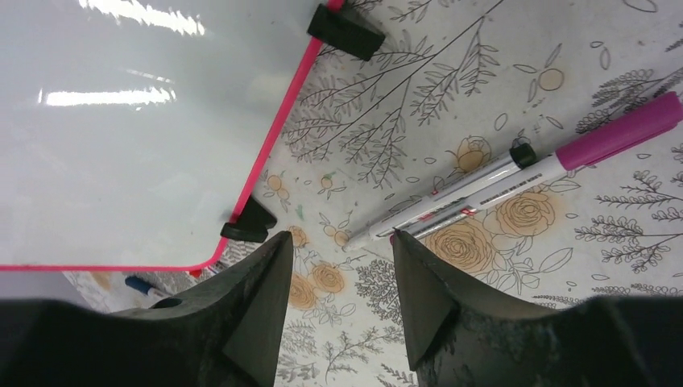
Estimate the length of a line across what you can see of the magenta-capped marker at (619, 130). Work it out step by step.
Physical size ~ 1.2 cm
Edge pixels: (614, 120), (628, 147)
Size in the image = sqrt((628 - 614)**2 + (147 - 120)**2) = 30 px
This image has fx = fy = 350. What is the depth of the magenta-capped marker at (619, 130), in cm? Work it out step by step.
Depth = focal length * physical size / size in the image = 350 * 1.2 / 30 = 14.0 cm
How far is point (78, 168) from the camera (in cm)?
18.0
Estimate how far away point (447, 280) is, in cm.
9.3
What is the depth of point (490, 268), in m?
0.198
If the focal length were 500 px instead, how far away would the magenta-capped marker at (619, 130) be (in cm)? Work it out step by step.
Depth = focal length * physical size / size in the image = 500 * 1.2 / 30 = 20.0 cm
